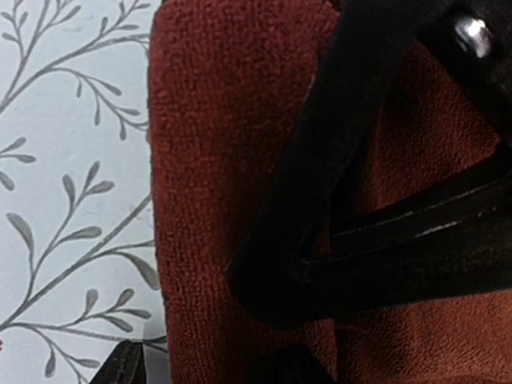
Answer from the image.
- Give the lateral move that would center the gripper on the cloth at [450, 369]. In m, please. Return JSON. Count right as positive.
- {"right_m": 0.076}
